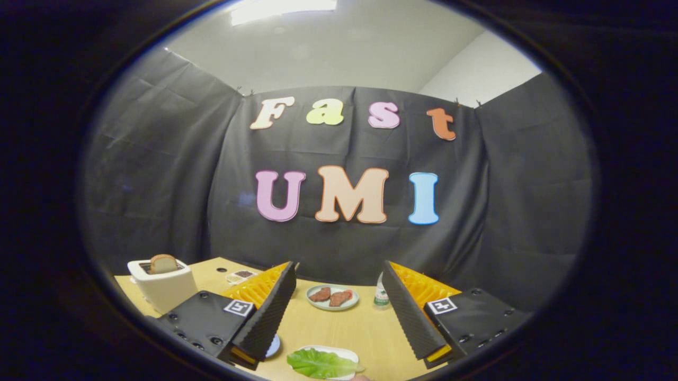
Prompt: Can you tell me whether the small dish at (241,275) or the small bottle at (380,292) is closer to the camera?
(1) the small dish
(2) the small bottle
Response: (2)

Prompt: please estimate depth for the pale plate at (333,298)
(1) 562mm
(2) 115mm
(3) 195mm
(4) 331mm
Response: (1)

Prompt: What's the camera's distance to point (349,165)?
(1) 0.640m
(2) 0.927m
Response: (2)

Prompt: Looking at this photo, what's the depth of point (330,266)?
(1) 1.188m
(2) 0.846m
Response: (2)

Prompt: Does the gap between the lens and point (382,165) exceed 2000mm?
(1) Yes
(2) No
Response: (2)

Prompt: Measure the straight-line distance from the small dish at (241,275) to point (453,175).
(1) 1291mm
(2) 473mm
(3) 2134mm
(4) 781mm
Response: (1)

